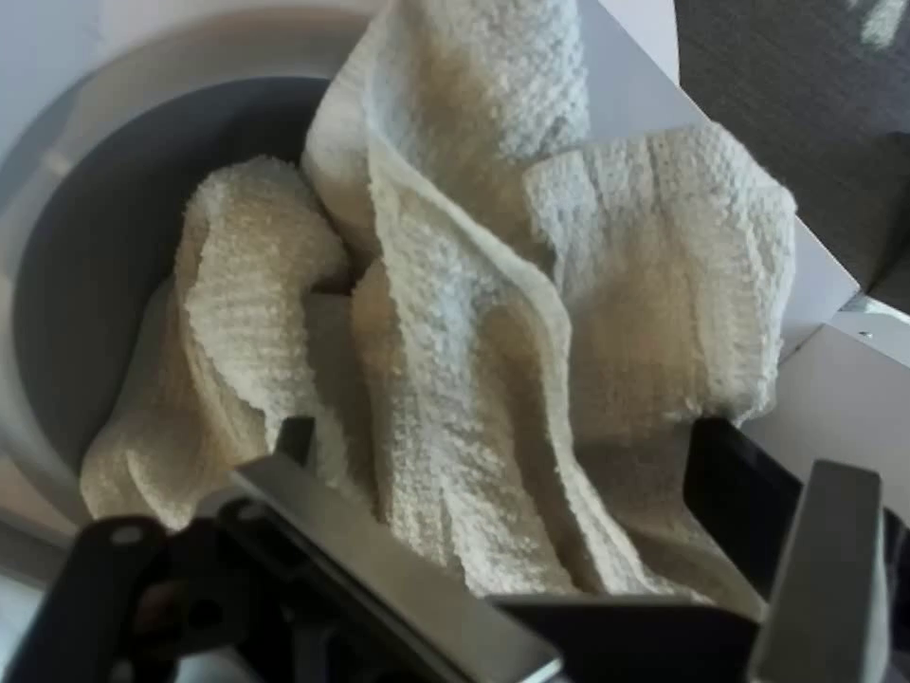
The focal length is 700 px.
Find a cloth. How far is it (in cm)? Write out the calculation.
Position in the image: (566, 267)
Edge pixels: (177, 263), (779, 321)
Span in the image = sqrt((779 - 177)^2 + (321 - 263)^2) = 605 px
True span: about 13.5 cm
Distance from the camera = focal length * true span / span in the image = 700 * 13.5 / 605 = 15.6 cm
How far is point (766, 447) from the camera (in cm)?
20.5
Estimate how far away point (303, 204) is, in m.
0.17
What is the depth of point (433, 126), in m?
0.14
